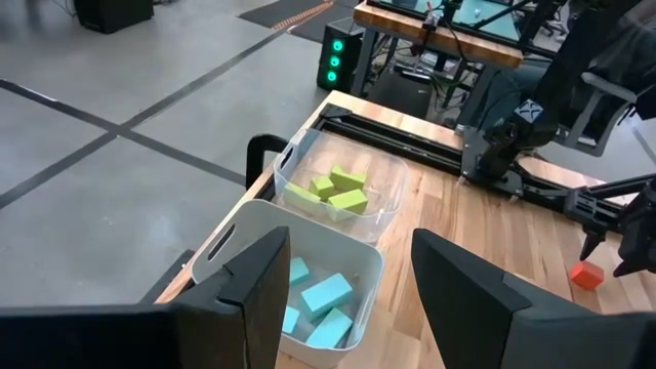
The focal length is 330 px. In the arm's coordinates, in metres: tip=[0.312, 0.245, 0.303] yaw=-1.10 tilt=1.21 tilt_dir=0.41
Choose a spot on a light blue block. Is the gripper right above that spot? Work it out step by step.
Light blue block: at (335, 324)
Going straight down, the gripper lands: below the image
Offset right in the image ≈ 0.038 m
Offset up in the image ≈ 0.119 m
Image right, in the arm's axes = (cos(yaw), sin(yaw)) = (cos(-1.10), sin(-1.10)) = (0.454, -0.891)
Image up, in the arm's axes = (-sin(yaw), cos(yaw)) = (0.891, 0.454)
Move = offset right × image right + offset up × image up = 0.038 × (0.454, -0.891) + 0.119 × (0.891, 0.454) = (0.123, 0.020) m
Goal = tip + move = (0.312, 0.245) + (0.123, 0.020) = (0.435, 0.265) m
Length of the move = √(0.123² + 0.020²) = 0.125 m
Lined up (within 0.02 m)? 0.125 ≥ 0.02, so no
